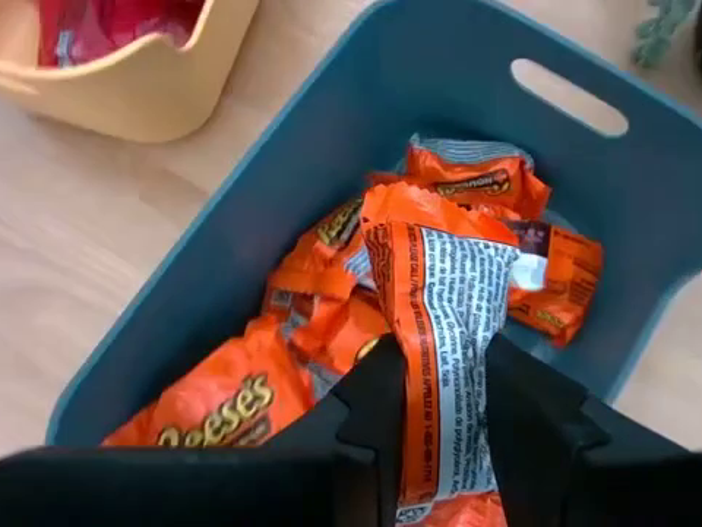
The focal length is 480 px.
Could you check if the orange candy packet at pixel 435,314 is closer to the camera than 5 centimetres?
No

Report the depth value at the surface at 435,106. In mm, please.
198 millimetres

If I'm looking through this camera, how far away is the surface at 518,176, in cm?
19.3 centimetres

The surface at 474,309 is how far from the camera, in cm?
10.0 centimetres

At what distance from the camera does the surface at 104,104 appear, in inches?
7.5 inches

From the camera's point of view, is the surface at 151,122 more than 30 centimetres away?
No

